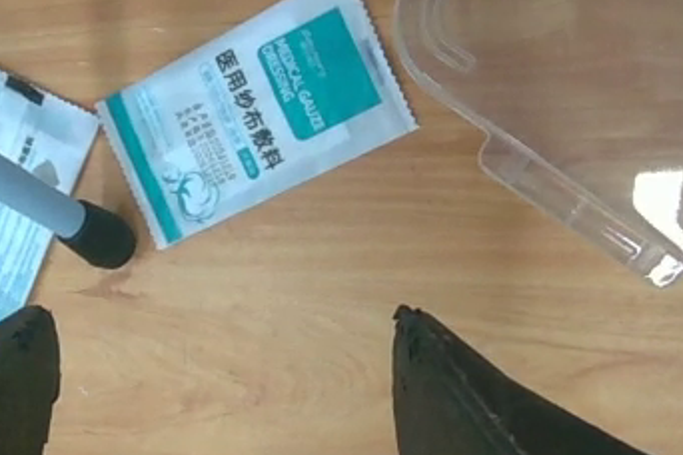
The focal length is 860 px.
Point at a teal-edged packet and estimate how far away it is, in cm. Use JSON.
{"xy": [278, 100], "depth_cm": 29.5}
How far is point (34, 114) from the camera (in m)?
0.325
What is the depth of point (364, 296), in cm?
29.4
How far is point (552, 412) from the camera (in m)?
0.096
